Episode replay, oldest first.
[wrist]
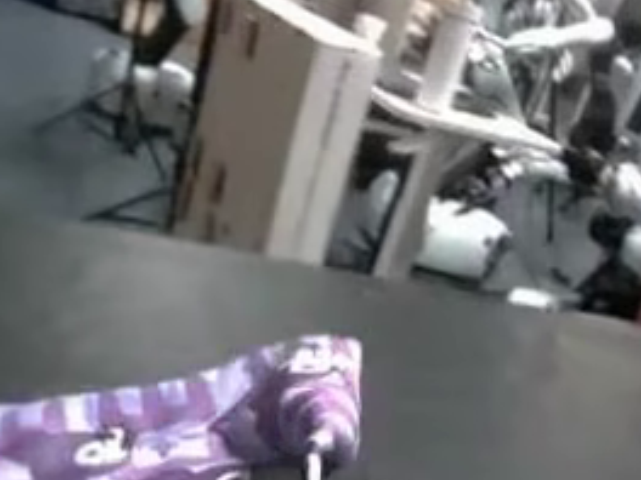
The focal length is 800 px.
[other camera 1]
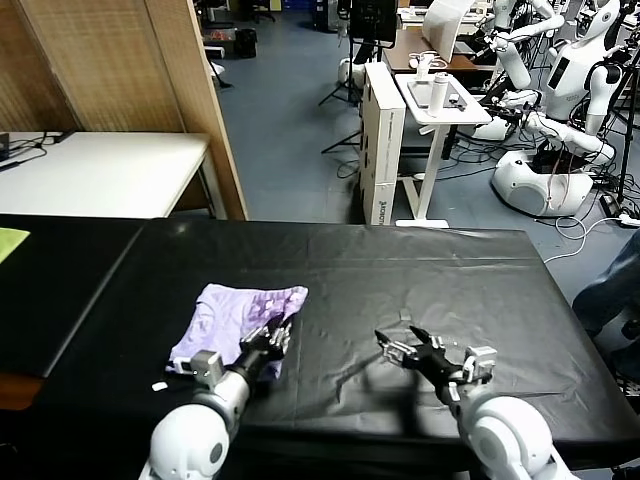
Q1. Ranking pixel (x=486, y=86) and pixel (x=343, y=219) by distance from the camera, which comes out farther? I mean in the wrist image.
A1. Pixel (x=343, y=219), by depth.

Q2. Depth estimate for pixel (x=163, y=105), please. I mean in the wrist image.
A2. About 3.69 meters.

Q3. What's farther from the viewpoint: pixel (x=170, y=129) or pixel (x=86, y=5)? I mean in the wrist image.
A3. Pixel (x=86, y=5) is deeper.

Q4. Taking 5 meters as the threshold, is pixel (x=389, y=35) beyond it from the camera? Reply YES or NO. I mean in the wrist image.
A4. NO.

